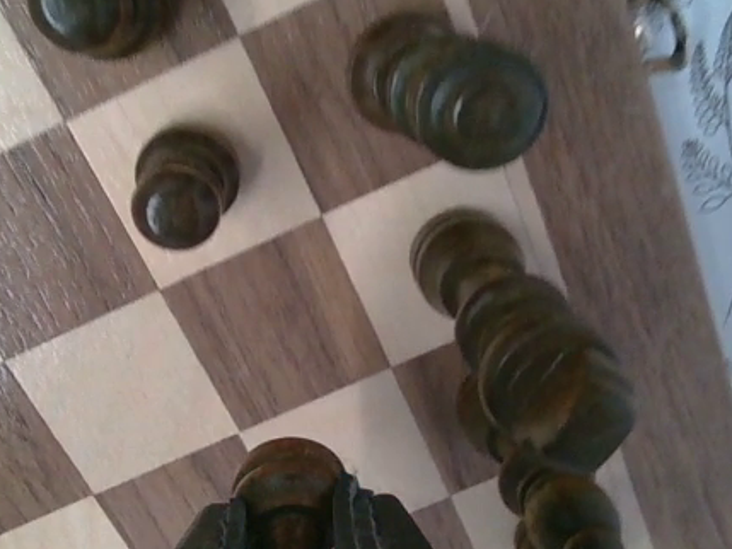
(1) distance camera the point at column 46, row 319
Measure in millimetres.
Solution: 118 millimetres
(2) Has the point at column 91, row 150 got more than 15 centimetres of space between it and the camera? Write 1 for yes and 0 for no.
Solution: 0
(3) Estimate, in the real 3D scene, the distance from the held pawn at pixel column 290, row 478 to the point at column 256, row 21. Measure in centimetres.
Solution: 6.6 centimetres
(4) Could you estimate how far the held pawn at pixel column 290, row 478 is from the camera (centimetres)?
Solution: 9.1 centimetres
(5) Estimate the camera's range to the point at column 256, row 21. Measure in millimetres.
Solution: 108 millimetres
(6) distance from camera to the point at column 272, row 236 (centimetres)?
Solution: 12.0 centimetres
